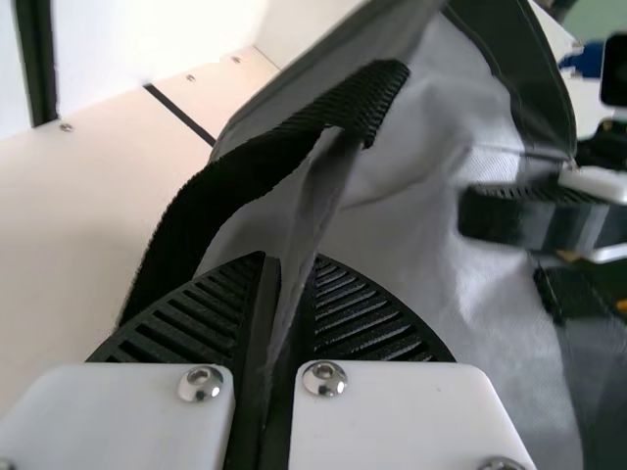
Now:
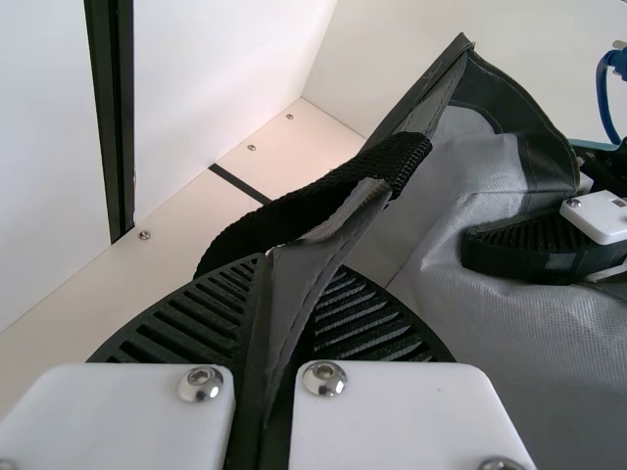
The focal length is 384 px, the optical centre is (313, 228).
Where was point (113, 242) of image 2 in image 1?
[33, 126]
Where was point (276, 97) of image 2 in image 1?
[222, 37]
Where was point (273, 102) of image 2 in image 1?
[219, 41]
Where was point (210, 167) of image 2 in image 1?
[145, 86]
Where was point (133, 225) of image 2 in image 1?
[57, 117]
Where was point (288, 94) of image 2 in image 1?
[237, 38]
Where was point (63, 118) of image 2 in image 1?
out of view
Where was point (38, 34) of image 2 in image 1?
out of view
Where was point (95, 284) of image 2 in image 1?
[9, 156]
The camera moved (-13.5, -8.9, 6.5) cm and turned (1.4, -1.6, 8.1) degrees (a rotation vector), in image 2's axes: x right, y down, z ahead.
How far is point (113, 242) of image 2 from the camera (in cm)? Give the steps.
Match in image 1: (33, 126)
Lens distortion: small
Without the rotation = (33, 126) rotated by (-1.4, 1.6, -8.1) degrees = (40, 176)
Parallax in x = 40 − 113 = -73 px
Pixels from centre = 40 − 313 = -273 px
Depth = (focal length × move right − pixels from centre × move ahead) ÷ parallax = (384 × (-13.5) − (-273) × 6.5) ÷ (-73) = (-5184 − (-1774.5)) ÷ (-73) = -3409.5 ÷ (-73) = 46.7 cm
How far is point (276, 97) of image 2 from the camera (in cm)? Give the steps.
Match in image 1: (222, 37)
Lens distortion: small
Without the rotation = (222, 37) rotated by (-1.4, 1.6, -8.1) degrees = (209, 63)
Parallax in x = 209 − 276 = -67 px
Pixels from centre = 209 − 313 = -104 px
Depth = (focal length × move right − pixels from centre × move ahead) ÷ parallax = (384 × (-13.5) − (-104) × 6.5) ÷ (-67) = (-5184 − (-676)) ÷ (-67) = -4508 ÷ (-67) = 67.3 cm
